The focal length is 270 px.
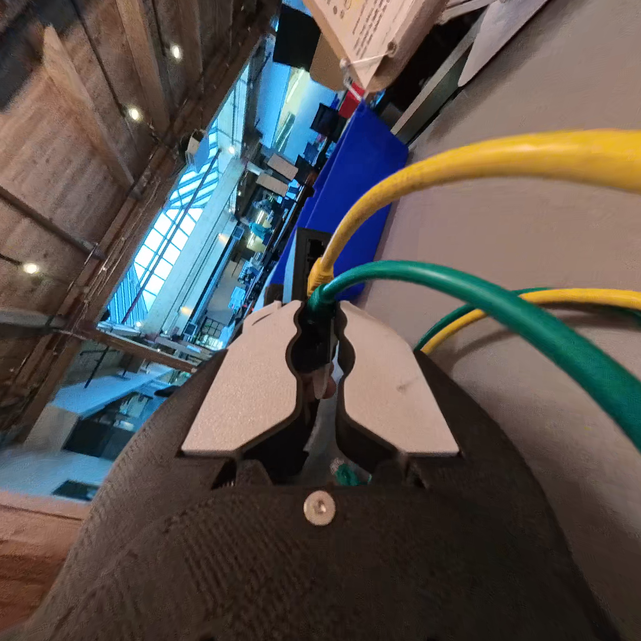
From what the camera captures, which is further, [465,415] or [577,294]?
[577,294]

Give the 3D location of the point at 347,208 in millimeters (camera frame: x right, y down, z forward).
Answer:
(36, -148, 356)

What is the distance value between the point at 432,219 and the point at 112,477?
30.0 centimetres

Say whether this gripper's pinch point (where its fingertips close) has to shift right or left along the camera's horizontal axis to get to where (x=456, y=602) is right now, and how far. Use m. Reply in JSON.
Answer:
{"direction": "right", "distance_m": 0.020}

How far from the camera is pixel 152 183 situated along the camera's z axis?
4.936 m

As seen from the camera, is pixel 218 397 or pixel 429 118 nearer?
pixel 218 397

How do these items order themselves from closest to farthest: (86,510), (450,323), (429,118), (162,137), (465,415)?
(465,415), (450,323), (429,118), (86,510), (162,137)

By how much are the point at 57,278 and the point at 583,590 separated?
5.794 m

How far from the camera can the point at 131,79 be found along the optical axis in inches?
148.74

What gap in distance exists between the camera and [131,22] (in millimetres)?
3200

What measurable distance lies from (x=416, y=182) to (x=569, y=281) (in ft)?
0.375

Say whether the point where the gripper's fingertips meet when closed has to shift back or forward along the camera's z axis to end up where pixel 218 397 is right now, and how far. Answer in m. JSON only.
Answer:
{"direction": "back", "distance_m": 0.068}

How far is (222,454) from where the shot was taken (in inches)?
2.48

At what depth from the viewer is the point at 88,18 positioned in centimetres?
284.4

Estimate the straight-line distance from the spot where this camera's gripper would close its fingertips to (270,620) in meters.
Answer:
0.118

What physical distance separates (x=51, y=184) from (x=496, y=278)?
494.6 cm

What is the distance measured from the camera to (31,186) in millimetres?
3093

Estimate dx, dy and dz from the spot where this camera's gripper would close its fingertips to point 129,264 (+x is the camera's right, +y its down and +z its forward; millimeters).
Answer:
(-3411, -992, 4662)

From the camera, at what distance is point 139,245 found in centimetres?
487.0

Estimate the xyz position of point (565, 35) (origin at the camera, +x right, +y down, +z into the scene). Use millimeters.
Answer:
(192, -223, 211)

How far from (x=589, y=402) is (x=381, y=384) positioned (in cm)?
8.9

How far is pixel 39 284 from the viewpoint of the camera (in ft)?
12.544

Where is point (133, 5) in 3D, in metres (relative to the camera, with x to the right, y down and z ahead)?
(-2.103, -3.544, 3.023)

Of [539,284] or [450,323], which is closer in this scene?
[539,284]

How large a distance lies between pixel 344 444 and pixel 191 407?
4.4cm

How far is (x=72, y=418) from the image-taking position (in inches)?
168.72

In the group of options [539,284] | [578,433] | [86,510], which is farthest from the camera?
[86,510]
